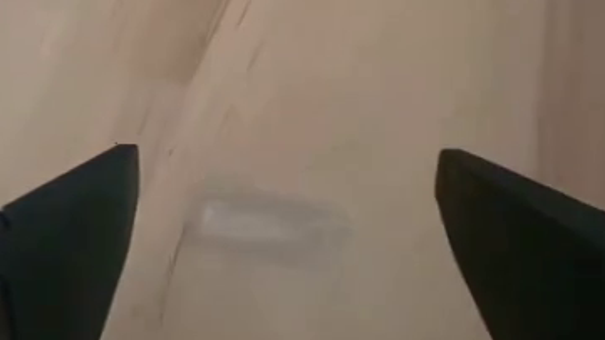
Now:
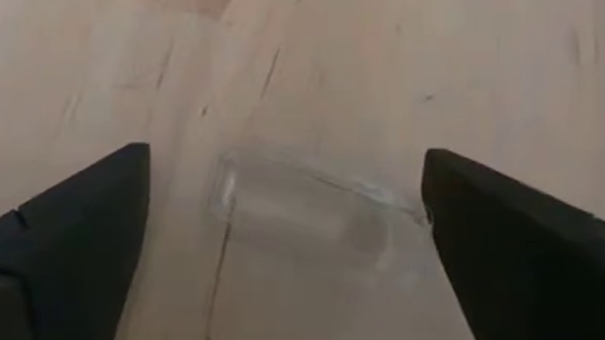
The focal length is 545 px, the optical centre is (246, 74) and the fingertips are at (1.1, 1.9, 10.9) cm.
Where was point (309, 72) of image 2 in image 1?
[252, 125]
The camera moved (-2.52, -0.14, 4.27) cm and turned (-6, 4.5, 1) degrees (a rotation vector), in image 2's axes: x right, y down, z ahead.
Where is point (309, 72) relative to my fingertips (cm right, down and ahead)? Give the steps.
Same point in image 1: (252, 125)
Lens distortion: small
With the camera's turn undone = (252, 125) rotated by (6, -4.5, -1) degrees = (210, 68)
Parallax in x = 210 - 309 = -99 px
Pixels from centre = 210 - 246 = -36 px
Depth = (focal length × move right - pixels from centre × move ahead) / parallax = (545 × (-2.52) - (-36) × 4.27) / (-99) = (-1373.4 - (-153.72)) / (-99) = -1219.68 / (-99) = 12.3 cm
Right of the camera = (x - centre x) × depth / focal length = (309 - 246) × 12.3 / 545 = 1.4 cm
Down from the camera = (y - centre y) × depth / focal length = (72 - 74) × 12.3 / 545 = 0.0 cm
From the fingertips = (right, down, depth) - fingertips = (1.4, 0.0, 12.3) - (1.1, 1.9, 10.9) = (0.3, -1.9, 1.4) cm
Is that point where the fingertips would close? no
